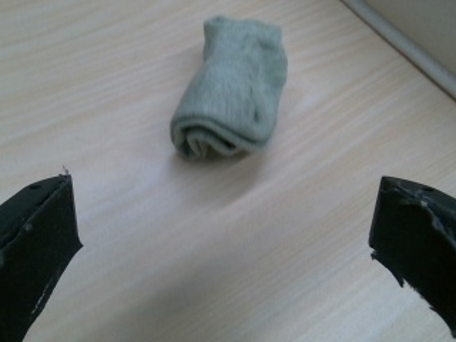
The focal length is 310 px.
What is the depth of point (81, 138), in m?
0.180
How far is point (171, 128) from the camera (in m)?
0.158
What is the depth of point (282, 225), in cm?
16.6
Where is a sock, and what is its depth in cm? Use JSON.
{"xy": [234, 89], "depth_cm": 15.4}
